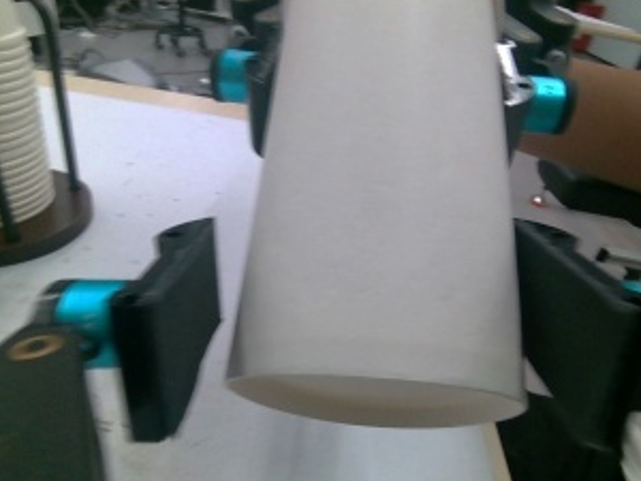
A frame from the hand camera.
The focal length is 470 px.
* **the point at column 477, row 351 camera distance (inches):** 3
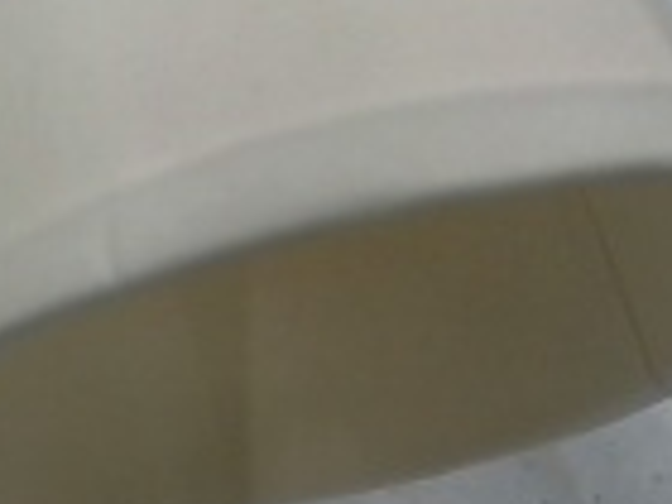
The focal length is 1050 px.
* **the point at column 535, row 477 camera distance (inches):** 9
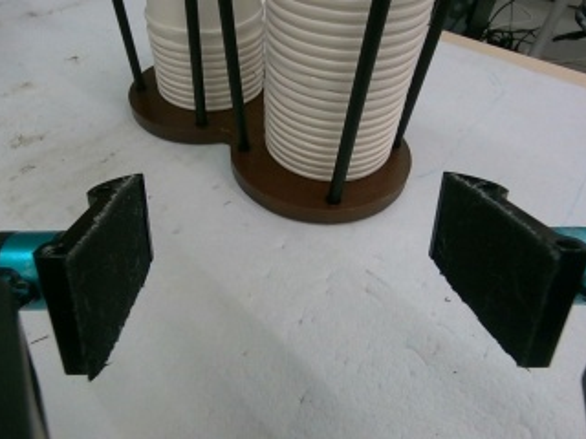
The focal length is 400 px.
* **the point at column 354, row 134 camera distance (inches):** 7
